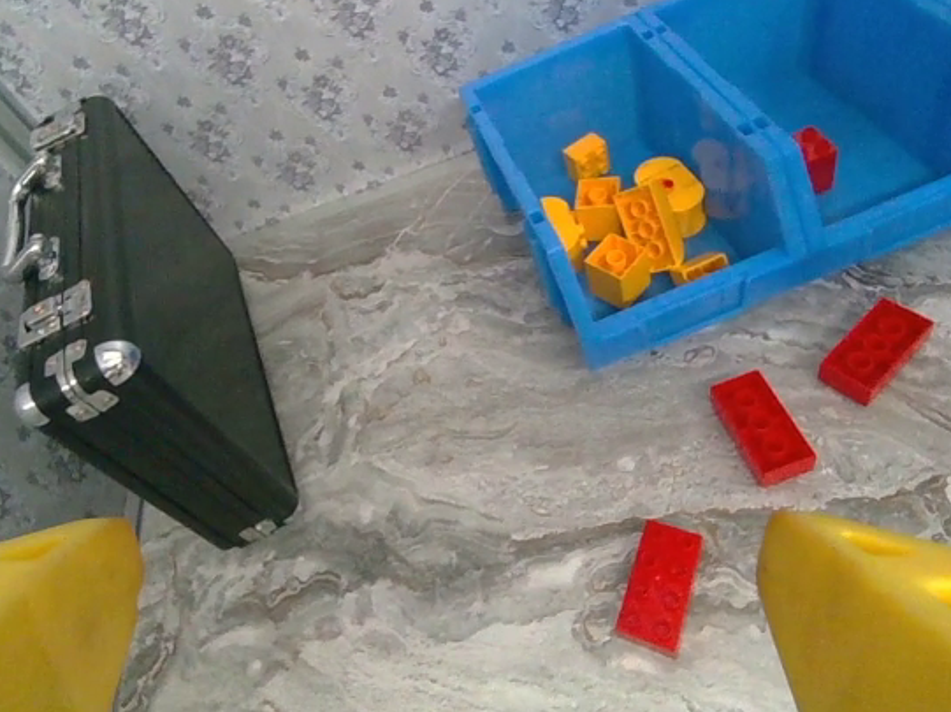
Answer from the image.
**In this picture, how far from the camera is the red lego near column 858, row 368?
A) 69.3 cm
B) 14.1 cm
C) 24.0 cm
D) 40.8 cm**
D

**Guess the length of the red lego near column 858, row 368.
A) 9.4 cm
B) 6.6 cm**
B

